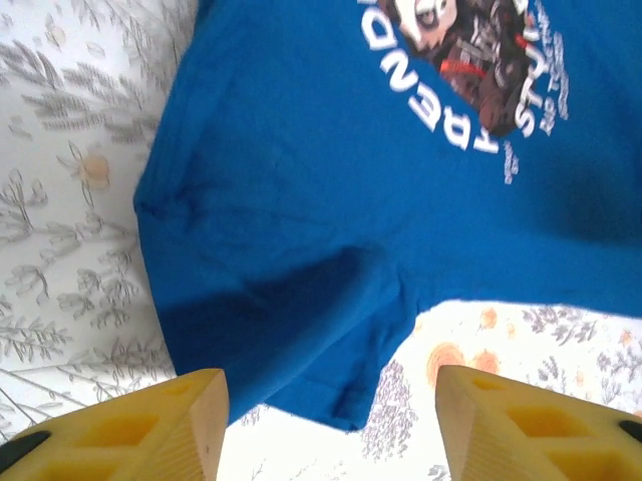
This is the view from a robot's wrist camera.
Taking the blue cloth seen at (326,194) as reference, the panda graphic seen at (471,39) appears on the right side in the photo.
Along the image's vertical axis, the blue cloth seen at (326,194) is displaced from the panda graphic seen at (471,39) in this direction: down.
